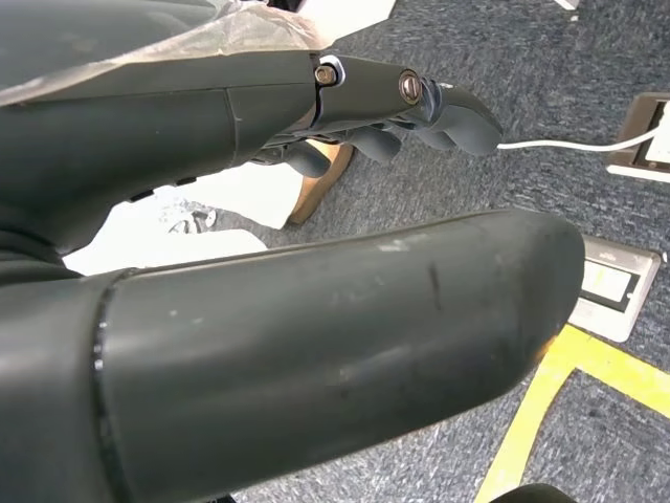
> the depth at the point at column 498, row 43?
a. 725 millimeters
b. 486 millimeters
a
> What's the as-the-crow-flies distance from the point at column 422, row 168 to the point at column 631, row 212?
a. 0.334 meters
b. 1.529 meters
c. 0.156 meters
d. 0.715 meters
a
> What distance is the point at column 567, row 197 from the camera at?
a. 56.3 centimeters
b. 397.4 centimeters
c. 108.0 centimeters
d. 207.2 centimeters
a
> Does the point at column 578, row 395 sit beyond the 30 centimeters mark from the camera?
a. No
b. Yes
b
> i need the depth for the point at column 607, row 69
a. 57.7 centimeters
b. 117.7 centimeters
a
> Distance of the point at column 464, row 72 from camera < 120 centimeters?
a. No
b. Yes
b
